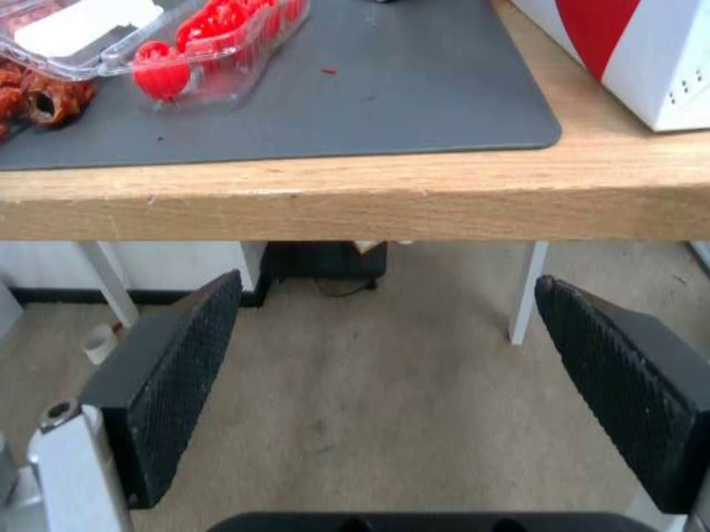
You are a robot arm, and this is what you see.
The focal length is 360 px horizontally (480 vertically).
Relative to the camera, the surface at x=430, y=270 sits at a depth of 124.7 cm.
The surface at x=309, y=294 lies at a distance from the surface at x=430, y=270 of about 42.3 cm.
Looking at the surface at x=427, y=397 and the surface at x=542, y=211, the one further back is the surface at x=427, y=397.
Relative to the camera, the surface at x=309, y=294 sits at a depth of 122.6 cm.
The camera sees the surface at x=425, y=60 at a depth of 25.0 cm.
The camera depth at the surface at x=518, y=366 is 99.1 cm.
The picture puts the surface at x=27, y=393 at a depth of 111.7 cm.
